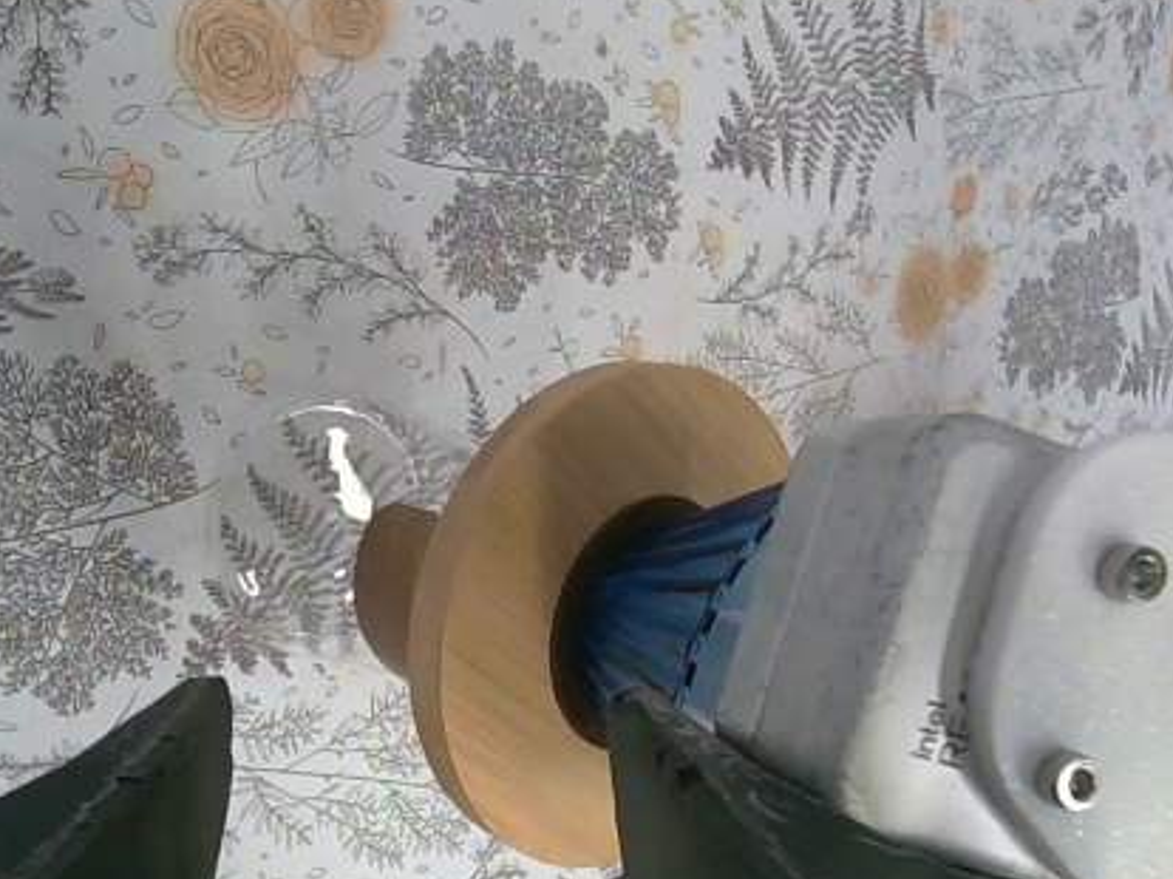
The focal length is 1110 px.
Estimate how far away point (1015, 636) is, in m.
0.098
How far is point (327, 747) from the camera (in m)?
0.391
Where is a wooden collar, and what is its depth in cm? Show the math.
Location: (542, 611)
Endpoints: (447, 793), (637, 360)
Size in pixels = sqrt((637 - 447)^2 + (793 - 360)^2) = 473 px
True size: about 10.3 cm
Distance = focal length * true size / size in pixels = 1110 * 10.3 / 473 = 24.2 cm
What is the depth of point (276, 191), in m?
0.340
